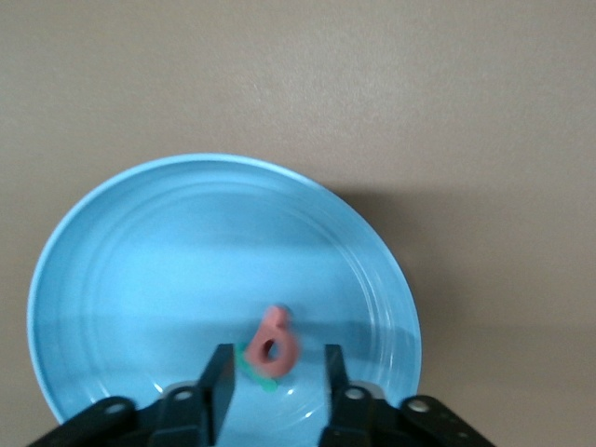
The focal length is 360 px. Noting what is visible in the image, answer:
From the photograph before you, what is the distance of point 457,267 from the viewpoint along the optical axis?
0.186 metres

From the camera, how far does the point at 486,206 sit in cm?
17.9

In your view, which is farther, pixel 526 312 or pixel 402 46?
pixel 526 312

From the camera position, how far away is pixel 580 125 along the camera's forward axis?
168 millimetres

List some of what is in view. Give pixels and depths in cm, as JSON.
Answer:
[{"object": "blue plate", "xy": [140, 280], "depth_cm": 19.5}]

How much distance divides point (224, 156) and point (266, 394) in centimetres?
13.4

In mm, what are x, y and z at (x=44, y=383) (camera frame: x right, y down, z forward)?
(-134, 81, 187)

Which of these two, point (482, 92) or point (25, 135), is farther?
point (25, 135)

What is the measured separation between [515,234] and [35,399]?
294 millimetres

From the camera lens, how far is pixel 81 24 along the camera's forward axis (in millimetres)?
175

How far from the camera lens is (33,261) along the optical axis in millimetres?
203

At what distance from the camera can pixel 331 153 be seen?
0.179 meters

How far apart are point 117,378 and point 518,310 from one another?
8.83 inches

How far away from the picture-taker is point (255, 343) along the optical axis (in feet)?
0.609

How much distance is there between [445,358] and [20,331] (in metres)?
0.247

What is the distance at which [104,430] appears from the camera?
98 mm

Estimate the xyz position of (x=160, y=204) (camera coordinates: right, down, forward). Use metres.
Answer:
(-0.070, -0.012, 0.180)
